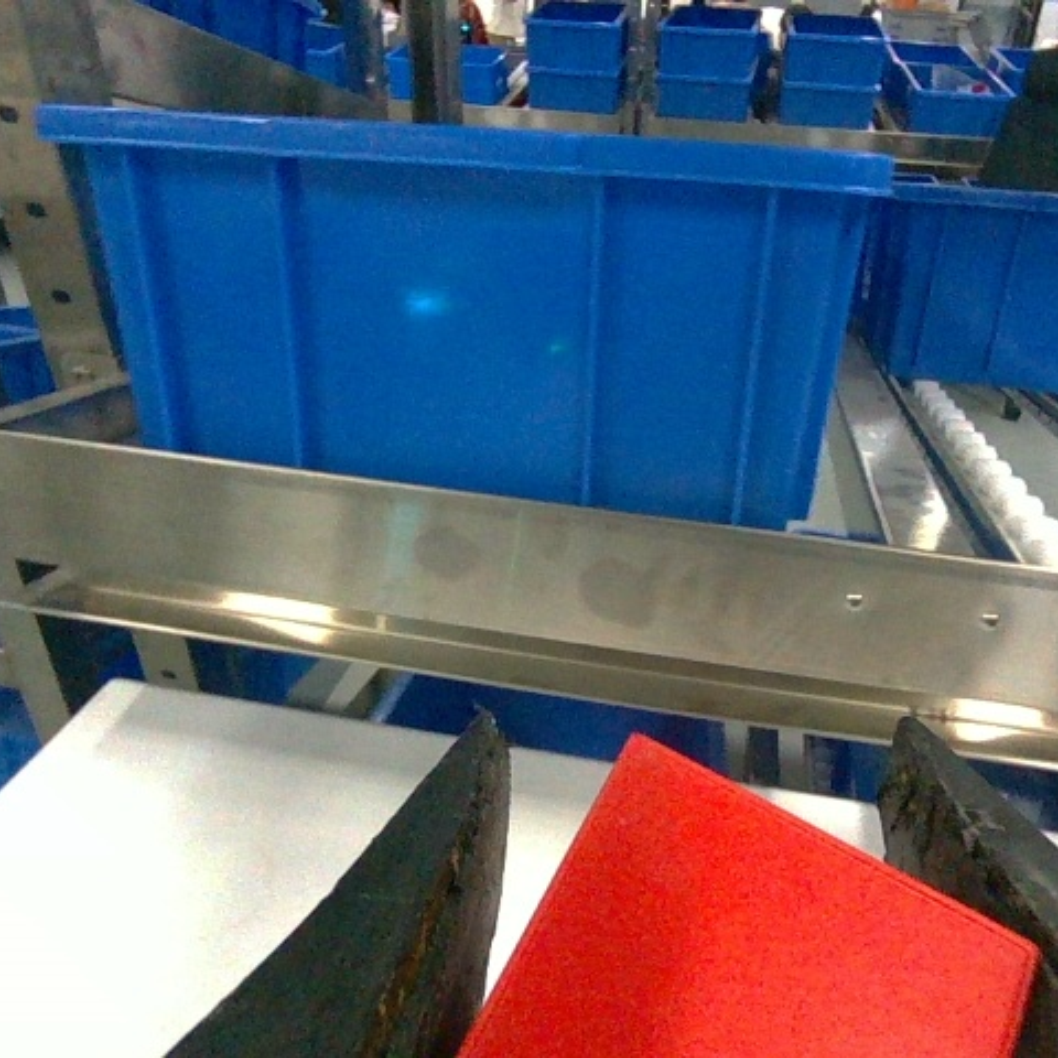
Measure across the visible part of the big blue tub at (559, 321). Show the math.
True size ≈ 31.8 cm
Opposite edges: (116, 289), (841, 342)
Size in the image = sqrt((841 - 116)^2 + (342 - 289)^2) = 727 px
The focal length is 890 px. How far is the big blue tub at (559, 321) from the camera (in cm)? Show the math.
Distance from the camera = focal length * true size / size in the image = 890 * 31.8 / 727 = 38.9 cm
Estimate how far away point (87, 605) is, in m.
0.476
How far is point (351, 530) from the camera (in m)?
0.406
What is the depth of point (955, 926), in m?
0.075
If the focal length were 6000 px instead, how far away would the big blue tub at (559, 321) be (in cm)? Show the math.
Distance from the camera = focal length * true size / size in the image = 6000 * 31.8 / 727 = 262.4 cm
